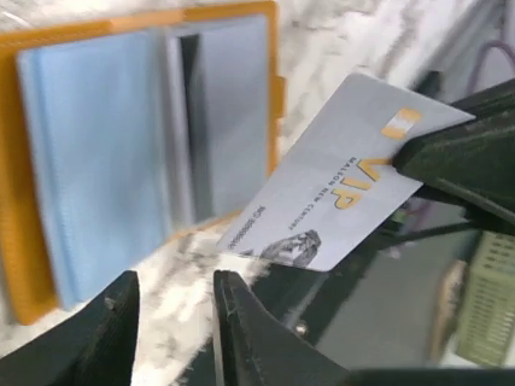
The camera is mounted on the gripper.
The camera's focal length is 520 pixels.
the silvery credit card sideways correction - 0.053m right
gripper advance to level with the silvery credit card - 0.040m
